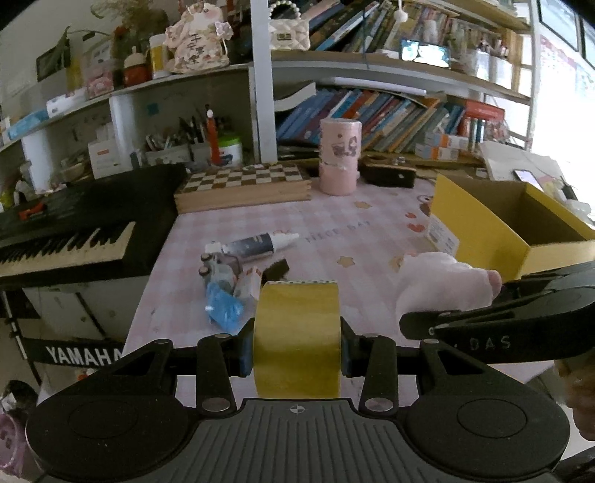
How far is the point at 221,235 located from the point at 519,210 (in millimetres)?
583

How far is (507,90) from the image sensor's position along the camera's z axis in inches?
23.55

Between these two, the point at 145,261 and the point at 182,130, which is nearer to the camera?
the point at 145,261

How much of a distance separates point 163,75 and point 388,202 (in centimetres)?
63.2

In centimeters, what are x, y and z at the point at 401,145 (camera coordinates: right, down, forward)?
(31.3, -33.9, 76.4)

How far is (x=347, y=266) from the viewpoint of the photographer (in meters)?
0.392

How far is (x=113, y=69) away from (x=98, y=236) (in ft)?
1.576

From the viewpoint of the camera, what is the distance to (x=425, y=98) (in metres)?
0.702

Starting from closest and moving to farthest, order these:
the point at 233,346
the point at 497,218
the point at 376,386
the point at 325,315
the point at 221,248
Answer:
the point at 376,386 → the point at 233,346 → the point at 325,315 → the point at 497,218 → the point at 221,248

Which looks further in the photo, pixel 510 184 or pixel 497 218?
pixel 510 184

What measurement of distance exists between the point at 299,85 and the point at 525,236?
2.439 feet

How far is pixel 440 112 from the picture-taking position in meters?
0.720

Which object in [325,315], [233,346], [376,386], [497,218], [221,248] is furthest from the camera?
[221,248]

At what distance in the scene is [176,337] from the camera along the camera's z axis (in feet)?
0.947

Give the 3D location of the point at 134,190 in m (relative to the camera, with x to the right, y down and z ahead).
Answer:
(-0.385, -0.153, 0.556)

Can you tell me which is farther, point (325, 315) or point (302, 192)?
point (302, 192)

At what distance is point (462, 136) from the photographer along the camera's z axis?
0.735 meters

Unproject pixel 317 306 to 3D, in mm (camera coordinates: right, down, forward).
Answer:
(9, 24, 130)

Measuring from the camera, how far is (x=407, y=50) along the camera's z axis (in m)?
0.566

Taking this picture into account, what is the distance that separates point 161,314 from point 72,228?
0.401m

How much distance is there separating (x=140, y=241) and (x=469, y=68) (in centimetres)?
94.3

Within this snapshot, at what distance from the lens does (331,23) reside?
52.8 cm

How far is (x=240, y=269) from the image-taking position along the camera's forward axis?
14.25 inches
